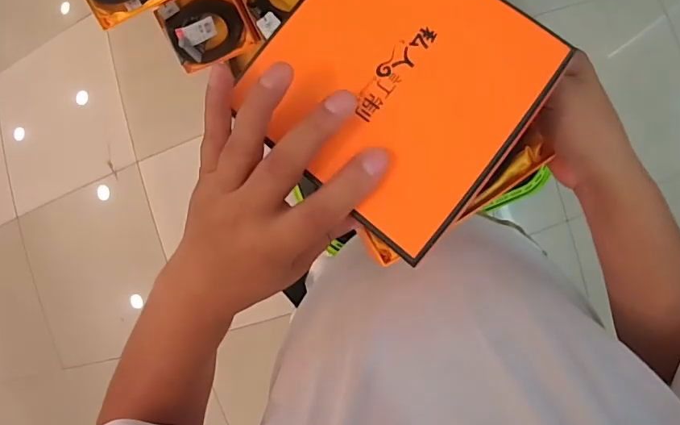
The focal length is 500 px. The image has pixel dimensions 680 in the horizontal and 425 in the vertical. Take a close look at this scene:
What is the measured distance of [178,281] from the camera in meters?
0.30

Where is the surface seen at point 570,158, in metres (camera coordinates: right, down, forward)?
(0.153, -0.034, 0.302)

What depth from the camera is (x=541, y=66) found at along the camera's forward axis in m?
0.24

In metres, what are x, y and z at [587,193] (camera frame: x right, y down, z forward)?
(0.175, -0.012, 0.318)

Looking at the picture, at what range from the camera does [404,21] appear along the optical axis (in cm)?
25.9

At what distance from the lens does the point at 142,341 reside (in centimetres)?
32.9

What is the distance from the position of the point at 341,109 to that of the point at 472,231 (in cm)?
19.9

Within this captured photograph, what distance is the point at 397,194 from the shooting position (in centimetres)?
25.8

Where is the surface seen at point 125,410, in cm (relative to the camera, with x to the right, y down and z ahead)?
(-17.3, 16.4, 35.3)

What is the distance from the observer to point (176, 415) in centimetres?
36.6

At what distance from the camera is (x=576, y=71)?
293mm

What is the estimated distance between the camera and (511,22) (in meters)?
0.24

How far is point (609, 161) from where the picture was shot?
0.942 feet
